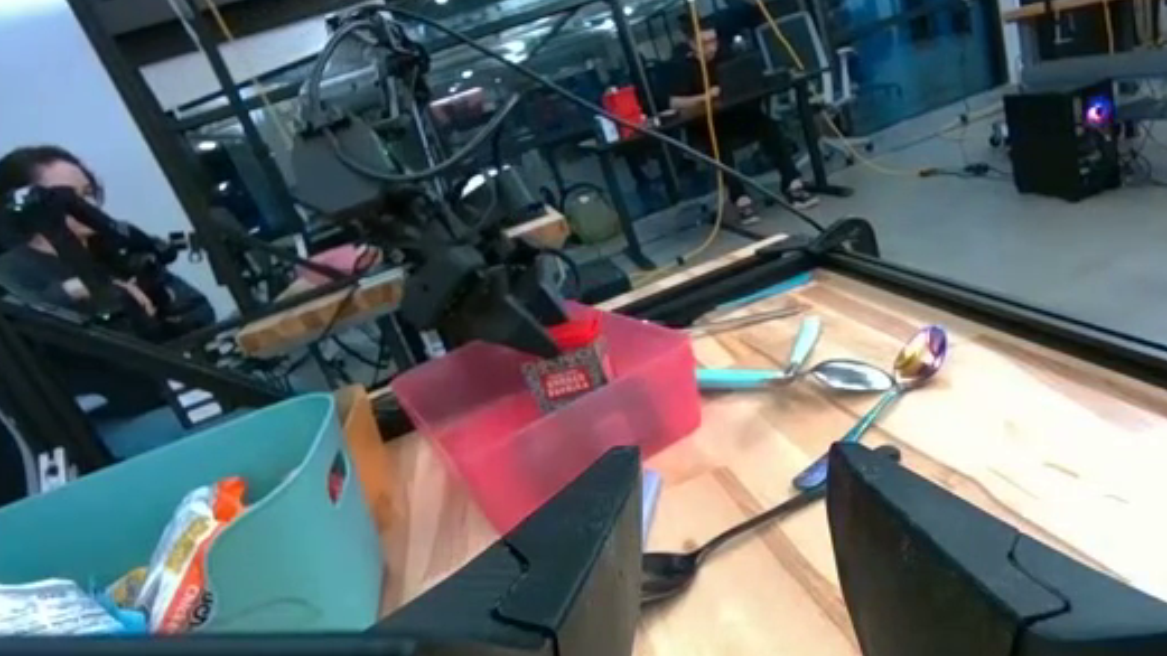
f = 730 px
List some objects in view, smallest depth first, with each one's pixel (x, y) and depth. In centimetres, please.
snack bag: [175, 596]; 37.9 cm
metal spoon: [923, 357]; 49.8 cm
metal spoon: [838, 375]; 52.3 cm
pink plastic bin: [475, 406]; 70.0 cm
black computer case: [1056, 151]; 329.2 cm
office chair: [834, 90]; 506.0 cm

